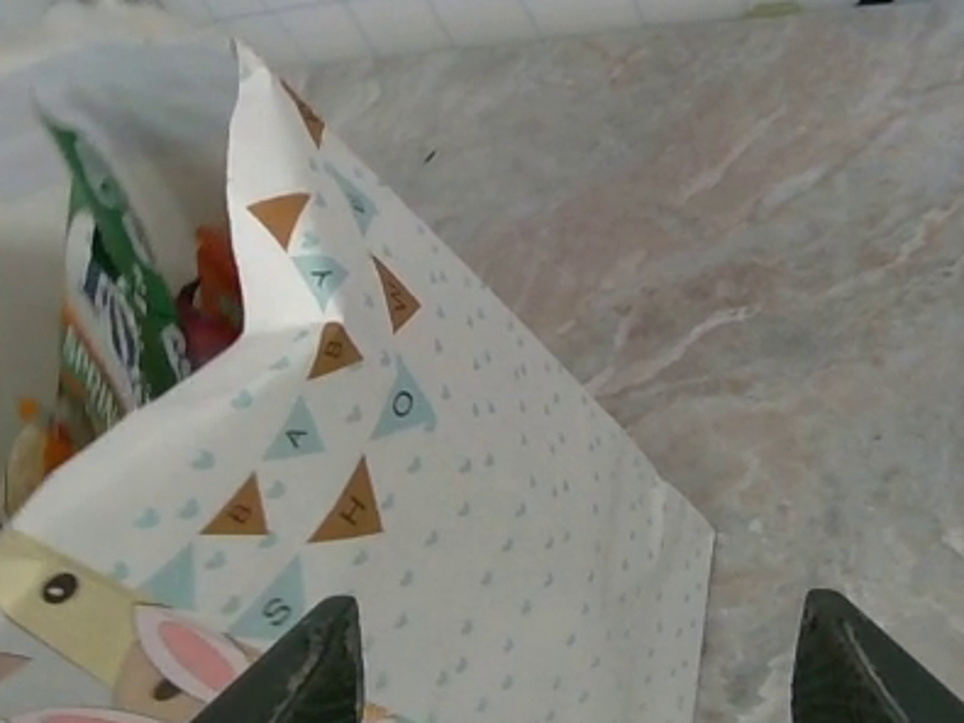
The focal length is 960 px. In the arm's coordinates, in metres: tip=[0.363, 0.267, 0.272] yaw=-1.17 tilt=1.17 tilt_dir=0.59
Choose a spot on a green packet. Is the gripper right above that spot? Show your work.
Green packet: at (125, 345)
Spot straight below the gripper: below the image
Offset right in the image ≈ -0.128 m
Offset up in the image ≈ 0.095 m
Image right, in the arm's axes = (cos(yaw), sin(yaw)) = (cos(-1.17), sin(-1.17)) = (0.390, -0.921)
Image up, in the arm's axes = (-sin(yaw), cos(yaw)) = (0.921, 0.390)
Move = offset right × image right + offset up × image up = -0.128 × (0.390, -0.921) + 0.095 × (0.921, 0.390) = (0.038, 0.155) m
Goal = tip + move = (0.363, 0.267) + (0.038, 0.155) = (0.401, 0.422) m
Length of the move = √(0.038² + 0.155²) = 0.160 m
Lined up (within 0.02 m)? 0.160 ≥ 0.02, so no
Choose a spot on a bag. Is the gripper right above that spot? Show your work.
Bag: at (386, 448)
Spot straight below the gripper: below the image
Offset right in the image ≈ -0.064 m
Offset up in the image ≈ 0.063 m
Image right, in the arm's axes = (cos(yaw), sin(yaw)) = (cos(-1.17), sin(-1.17)) = (0.390, -0.921)
Image up, in the arm's axes = (-sin(yaw), cos(yaw)) = (0.921, 0.390)
Move = offset right × image right + offset up × image up = -0.064 × (0.390, -0.921) + 0.063 × (0.921, 0.390) = (0.033, 0.084) m
Goal = tip + move = (0.363, 0.267) + (0.033, 0.084) = (0.396, 0.351) m
Length of the move = √(0.033² + 0.084²) = 0.090 m
Lined up (within 0.02 m)? 0.090 ≥ 0.02, so no
